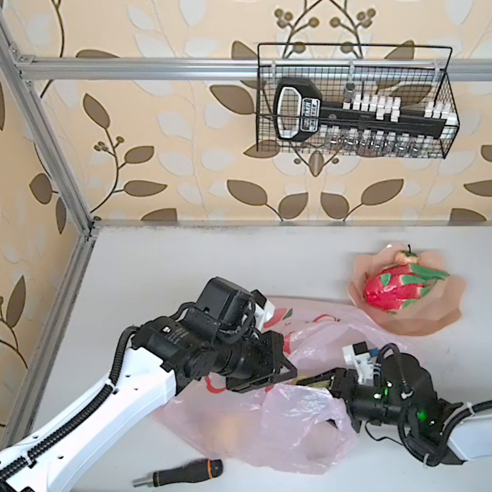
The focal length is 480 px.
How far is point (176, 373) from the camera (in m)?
0.532
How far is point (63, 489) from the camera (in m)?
0.439
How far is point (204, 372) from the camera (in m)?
0.583
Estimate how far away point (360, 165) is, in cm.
112.7
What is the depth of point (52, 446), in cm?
44.3
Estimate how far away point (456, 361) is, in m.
0.986
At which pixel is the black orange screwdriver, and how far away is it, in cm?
(208, 468), 81.9 cm
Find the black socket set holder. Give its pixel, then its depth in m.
(302, 112), 0.856 m
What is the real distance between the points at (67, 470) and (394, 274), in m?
0.725
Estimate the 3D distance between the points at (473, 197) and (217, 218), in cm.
65.0
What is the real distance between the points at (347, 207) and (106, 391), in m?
0.865
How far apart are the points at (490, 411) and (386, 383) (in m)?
0.143
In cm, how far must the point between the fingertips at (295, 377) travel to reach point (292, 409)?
6.5
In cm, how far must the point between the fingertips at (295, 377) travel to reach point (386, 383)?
14.5
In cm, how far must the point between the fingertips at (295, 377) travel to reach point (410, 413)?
18.1
